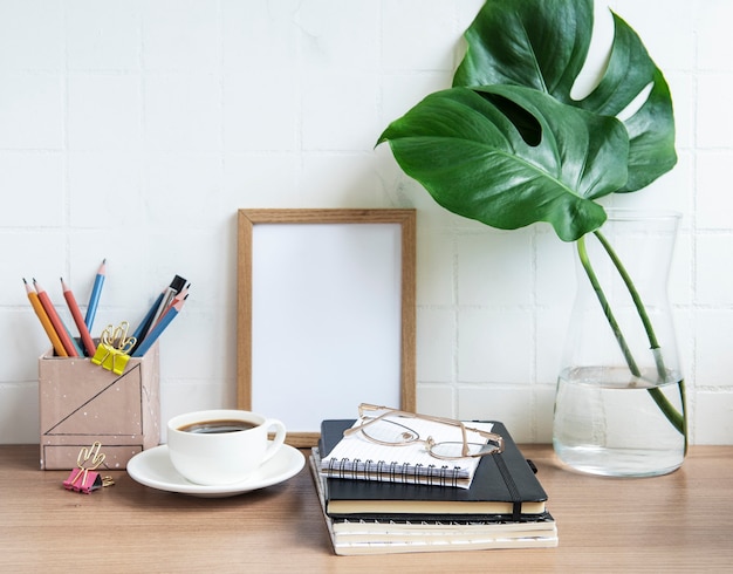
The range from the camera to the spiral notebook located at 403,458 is 0.985 m.
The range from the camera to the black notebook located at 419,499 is 0.946 m.
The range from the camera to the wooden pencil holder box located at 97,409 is 1.082 m.
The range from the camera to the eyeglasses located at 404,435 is 1.035 m.
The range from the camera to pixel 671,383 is 1.086 m.
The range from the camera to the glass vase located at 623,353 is 1.089 m.
